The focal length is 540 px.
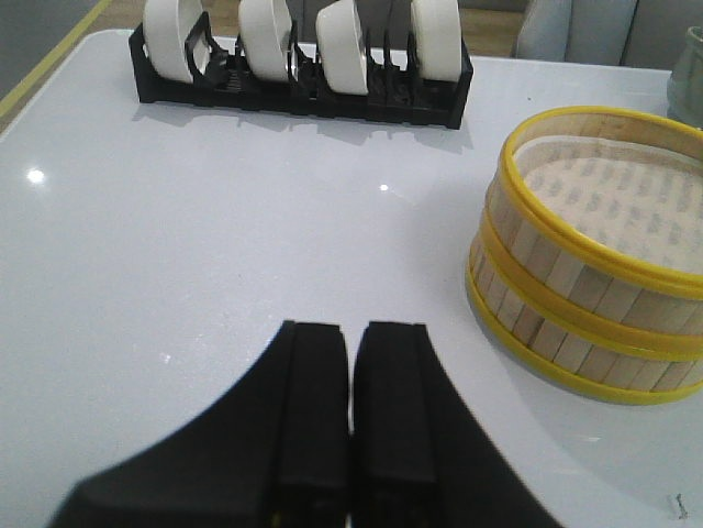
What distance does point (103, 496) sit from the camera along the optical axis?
0.201 feet

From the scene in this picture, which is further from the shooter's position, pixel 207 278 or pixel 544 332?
pixel 207 278

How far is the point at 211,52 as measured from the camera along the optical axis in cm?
72.4

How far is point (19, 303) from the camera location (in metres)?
0.43

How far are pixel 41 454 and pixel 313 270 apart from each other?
0.24 meters

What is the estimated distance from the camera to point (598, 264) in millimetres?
341

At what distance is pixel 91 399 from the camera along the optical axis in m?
0.37

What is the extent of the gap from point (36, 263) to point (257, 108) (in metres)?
0.32

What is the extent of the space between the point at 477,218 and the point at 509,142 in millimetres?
157

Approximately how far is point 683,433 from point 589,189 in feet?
0.64

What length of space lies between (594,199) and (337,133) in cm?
32.2

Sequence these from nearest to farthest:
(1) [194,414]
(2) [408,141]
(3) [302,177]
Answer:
(1) [194,414]
(3) [302,177]
(2) [408,141]

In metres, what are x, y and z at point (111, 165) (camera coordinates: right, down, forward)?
(-0.253, -0.078, 0.569)

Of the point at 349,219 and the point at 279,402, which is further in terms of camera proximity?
the point at 349,219

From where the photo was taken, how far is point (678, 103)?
72.6cm

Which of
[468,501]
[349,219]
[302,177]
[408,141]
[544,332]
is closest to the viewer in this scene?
[468,501]

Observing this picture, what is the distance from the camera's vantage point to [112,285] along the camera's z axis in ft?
1.48

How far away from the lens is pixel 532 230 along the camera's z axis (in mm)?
373

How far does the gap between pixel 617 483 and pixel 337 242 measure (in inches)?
11.43

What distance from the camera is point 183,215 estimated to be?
522 mm

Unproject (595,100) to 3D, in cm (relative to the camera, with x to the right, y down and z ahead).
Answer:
(35.0, -19.9, 77.9)

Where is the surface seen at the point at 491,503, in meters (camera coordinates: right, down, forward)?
(0.017, 0.033, 0.067)

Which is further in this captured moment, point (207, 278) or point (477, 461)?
point (207, 278)
